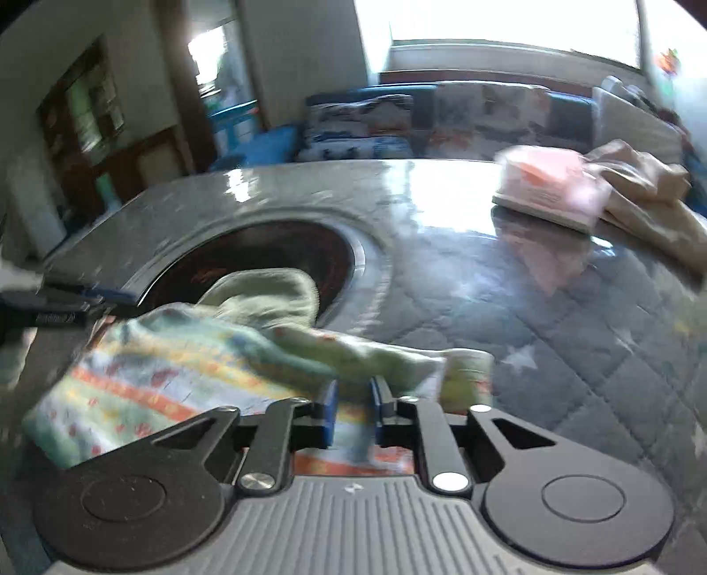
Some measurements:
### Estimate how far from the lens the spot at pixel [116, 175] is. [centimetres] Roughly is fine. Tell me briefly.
Around 240 centimetres.

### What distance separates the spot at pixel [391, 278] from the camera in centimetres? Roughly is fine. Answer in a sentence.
It's roughly 26 centimetres from the lens.

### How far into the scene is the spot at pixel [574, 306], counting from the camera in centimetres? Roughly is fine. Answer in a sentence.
The depth is 21 centimetres.

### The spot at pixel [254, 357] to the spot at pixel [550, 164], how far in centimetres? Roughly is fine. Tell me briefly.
Close to 33 centimetres.

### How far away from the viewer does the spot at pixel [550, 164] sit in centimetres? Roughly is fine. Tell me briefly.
Around 28 centimetres.

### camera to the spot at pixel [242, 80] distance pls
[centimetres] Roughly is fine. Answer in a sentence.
It's roughly 329 centimetres from the lens.

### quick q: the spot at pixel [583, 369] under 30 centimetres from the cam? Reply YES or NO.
YES

